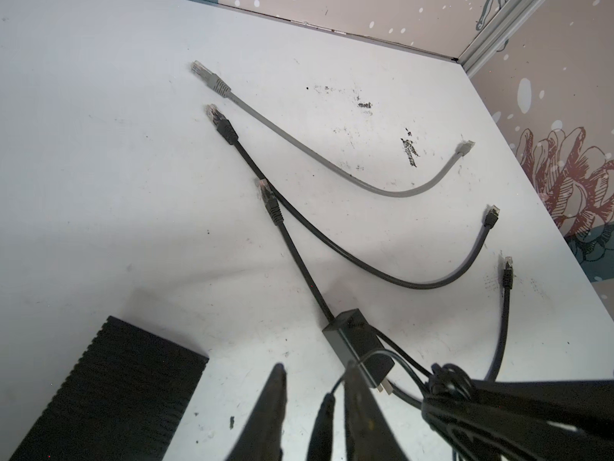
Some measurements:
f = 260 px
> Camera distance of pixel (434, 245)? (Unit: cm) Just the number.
32.5
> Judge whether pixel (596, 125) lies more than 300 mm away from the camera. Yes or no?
yes
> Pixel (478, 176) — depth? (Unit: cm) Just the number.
42.4
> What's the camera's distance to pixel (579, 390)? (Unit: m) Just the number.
0.105
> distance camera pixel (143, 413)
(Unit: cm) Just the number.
15.2
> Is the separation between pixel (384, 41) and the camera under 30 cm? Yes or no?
no
